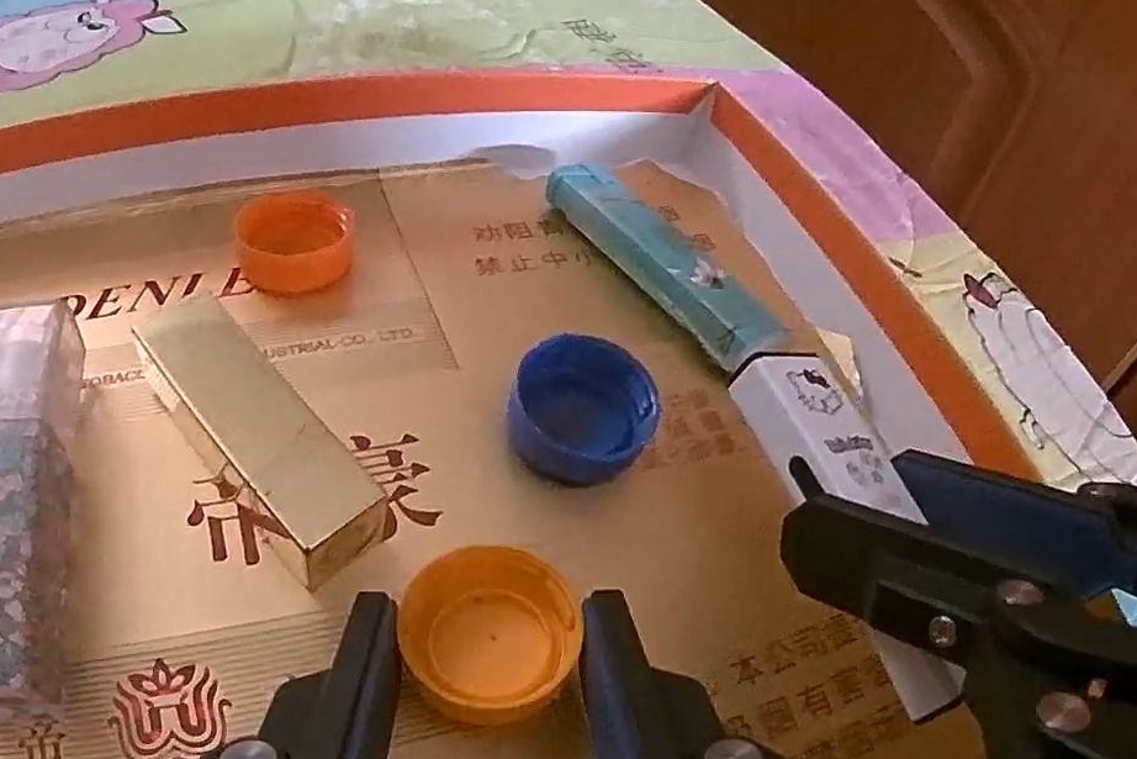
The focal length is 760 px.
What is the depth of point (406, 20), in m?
0.30
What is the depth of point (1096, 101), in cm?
36.2
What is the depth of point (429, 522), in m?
0.14
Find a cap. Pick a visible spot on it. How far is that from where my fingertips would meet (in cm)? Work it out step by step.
Where the fingertips would meet: at (493, 616), depth ~ 13.1 cm
Cap: at (492, 632), depth ~ 12.4 cm
Ahead = object depth - fingertip depth = 12.4 - 13.1 = -0.7 cm
Right of the fingertips ~ 0.0 cm
Down from the fingertips ~ 0.1 cm
Distance = sqrt(ahead**2 + right**2 + down**2) = sqrt((-0.7)**2 + 0.0**2 + 0.1**2) = 0.7 cm
